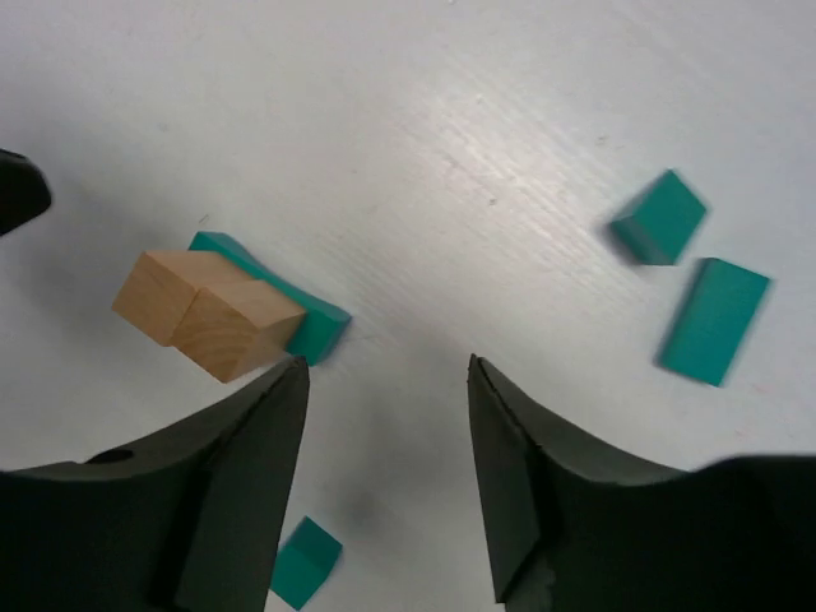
the teal-green block located at x=655, y=226 grasp width:
3 centimeters
the teal block located at x=727, y=293 end-to-end length:
5 centimeters
the teal block located at x=727, y=293 depth:
20 centimeters
depth reading for the teal-green block located at x=655, y=226:
18 centimeters
